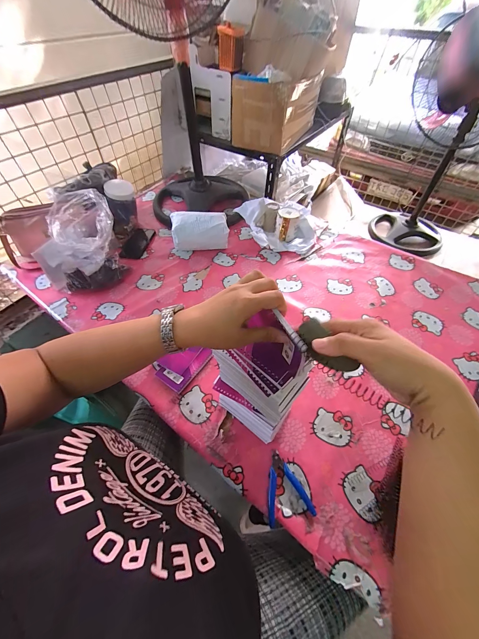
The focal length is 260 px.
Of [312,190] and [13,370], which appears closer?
[13,370]

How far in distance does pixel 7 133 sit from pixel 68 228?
12.95 inches

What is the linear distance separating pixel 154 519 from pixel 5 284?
3.420ft

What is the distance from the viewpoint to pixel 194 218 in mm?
839

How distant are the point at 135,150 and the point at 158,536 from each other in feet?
4.24

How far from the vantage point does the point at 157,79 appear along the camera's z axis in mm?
1004

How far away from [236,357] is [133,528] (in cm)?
23.1

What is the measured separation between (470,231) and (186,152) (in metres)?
1.62

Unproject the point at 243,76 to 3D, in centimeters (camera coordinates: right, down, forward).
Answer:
(1.6, -85.0, 89.8)

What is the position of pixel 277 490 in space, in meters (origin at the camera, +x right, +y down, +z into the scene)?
(0.072, 0.324, 0.485)

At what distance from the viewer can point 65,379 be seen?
332 mm

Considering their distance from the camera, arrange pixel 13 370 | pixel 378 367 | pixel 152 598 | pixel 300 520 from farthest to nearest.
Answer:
pixel 300 520 → pixel 13 370 → pixel 378 367 → pixel 152 598

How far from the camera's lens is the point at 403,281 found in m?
0.81

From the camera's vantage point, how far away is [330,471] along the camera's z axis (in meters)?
0.50

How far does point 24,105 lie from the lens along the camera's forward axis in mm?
733

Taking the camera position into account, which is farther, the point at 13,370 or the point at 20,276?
the point at 20,276

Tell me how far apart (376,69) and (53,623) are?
228.9cm

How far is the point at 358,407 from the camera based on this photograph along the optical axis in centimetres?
57.9

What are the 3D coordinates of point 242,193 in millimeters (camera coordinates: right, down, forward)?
(12, -535, 1091)

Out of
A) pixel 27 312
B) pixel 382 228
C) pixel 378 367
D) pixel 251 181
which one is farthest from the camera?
pixel 382 228

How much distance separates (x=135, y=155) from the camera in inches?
42.75

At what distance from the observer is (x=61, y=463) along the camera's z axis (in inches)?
9.31

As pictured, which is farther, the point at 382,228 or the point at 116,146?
the point at 382,228
